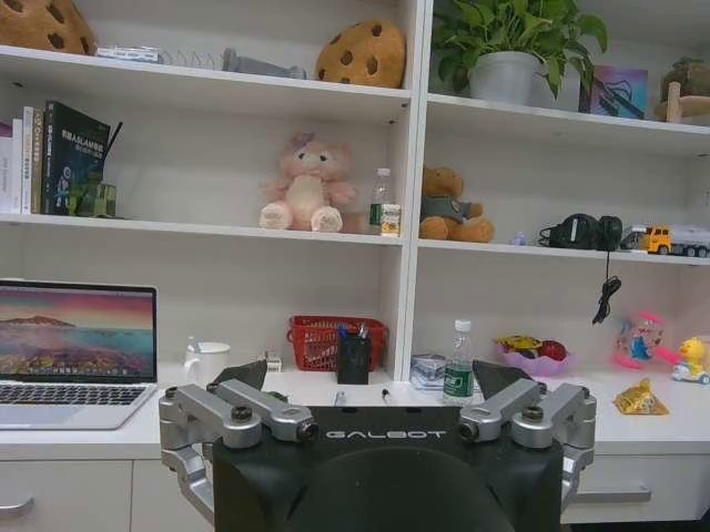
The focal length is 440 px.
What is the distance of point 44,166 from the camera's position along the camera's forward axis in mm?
962

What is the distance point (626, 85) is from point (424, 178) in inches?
23.53

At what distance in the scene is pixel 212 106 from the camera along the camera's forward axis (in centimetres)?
114.1

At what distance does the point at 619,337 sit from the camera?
4.531 feet

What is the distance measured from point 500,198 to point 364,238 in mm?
535

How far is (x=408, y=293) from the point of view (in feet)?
3.402

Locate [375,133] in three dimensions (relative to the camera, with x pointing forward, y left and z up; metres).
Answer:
(1.243, -0.073, 0.388)

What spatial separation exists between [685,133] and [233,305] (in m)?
1.294

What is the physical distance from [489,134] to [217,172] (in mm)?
778

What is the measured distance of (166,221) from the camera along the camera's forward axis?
1.180 metres

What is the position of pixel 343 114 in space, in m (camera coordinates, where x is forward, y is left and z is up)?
(1.149, 0.017, 0.409)

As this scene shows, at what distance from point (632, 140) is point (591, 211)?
231mm

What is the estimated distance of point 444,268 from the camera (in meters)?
1.296

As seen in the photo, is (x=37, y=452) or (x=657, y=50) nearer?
(x=37, y=452)

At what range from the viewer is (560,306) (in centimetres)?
135.3

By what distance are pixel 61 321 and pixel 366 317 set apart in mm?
744

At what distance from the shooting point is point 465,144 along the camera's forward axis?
128.2 centimetres

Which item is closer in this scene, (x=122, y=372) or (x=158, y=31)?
(x=122, y=372)

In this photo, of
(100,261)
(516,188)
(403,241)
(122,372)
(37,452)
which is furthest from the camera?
(516,188)

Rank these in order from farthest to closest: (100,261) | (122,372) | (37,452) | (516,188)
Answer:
(516,188) → (100,261) → (122,372) → (37,452)

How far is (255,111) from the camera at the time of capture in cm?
116.3

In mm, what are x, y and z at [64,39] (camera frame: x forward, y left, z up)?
(989, 653, 528)

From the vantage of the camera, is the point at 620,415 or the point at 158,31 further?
the point at 158,31
